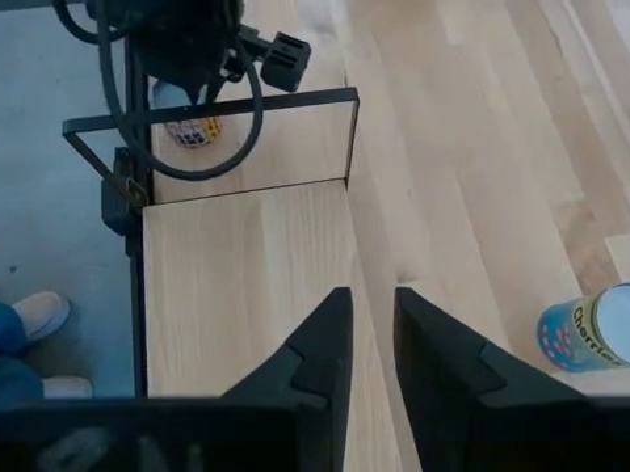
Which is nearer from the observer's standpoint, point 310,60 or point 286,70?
point 286,70

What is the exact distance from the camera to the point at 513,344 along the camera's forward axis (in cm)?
41.0

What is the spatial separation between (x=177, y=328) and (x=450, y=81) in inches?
16.60

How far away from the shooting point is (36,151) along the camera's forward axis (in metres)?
1.419

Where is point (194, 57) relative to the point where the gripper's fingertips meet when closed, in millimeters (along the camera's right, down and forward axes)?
(-106, -151, 209)

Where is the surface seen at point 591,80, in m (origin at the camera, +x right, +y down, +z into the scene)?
(0.354, -0.199, 0.514)

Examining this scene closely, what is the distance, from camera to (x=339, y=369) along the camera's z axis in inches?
2.58

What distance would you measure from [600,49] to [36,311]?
1367mm

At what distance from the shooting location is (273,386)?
59mm

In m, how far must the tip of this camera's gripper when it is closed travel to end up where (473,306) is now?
0.351

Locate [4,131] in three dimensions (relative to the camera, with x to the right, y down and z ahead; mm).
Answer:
(-1024, -345, 1448)

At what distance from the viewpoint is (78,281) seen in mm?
1274

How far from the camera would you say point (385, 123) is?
1.631 ft

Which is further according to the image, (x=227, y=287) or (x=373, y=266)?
(x=373, y=266)

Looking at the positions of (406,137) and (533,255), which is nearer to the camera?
(533,255)

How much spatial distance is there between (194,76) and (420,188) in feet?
0.862

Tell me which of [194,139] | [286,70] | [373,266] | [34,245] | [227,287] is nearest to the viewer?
[286,70]

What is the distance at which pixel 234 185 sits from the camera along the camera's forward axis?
474 millimetres

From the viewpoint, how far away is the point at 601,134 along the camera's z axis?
1.602 feet

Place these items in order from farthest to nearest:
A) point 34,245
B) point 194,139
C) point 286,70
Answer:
point 34,245 > point 194,139 > point 286,70

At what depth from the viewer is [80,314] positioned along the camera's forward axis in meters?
1.243

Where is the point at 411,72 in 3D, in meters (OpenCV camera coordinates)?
(0.122, -0.205, 0.521)

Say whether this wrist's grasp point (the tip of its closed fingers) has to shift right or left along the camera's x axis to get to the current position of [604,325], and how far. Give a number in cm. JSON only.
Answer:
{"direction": "right", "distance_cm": 21.3}

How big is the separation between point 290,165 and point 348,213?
10.7 centimetres

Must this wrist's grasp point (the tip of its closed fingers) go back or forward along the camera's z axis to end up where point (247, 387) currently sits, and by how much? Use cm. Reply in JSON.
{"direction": "back", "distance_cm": 4.8}

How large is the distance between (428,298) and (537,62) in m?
0.349

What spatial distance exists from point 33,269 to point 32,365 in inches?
10.87
